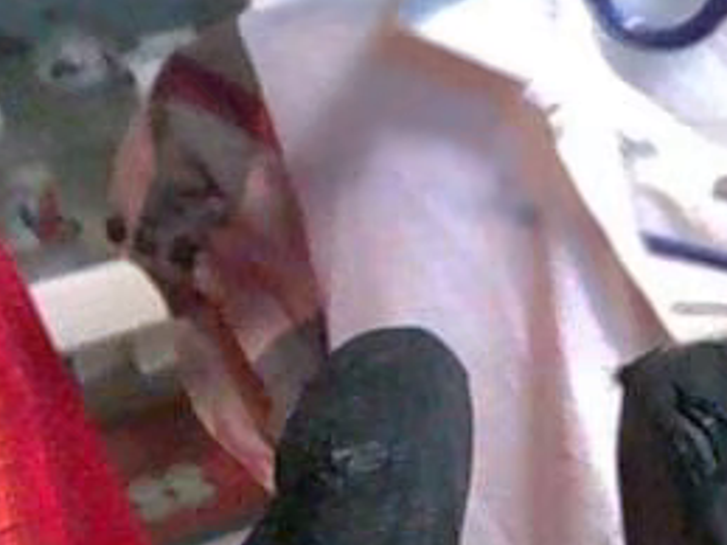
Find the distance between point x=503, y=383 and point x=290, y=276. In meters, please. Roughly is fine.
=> 0.08
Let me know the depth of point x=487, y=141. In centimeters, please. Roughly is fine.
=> 33
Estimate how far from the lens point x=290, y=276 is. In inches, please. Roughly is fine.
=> 15
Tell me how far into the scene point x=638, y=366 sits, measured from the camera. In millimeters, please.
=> 89
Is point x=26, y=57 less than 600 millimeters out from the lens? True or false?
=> false
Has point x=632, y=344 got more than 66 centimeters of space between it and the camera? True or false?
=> false
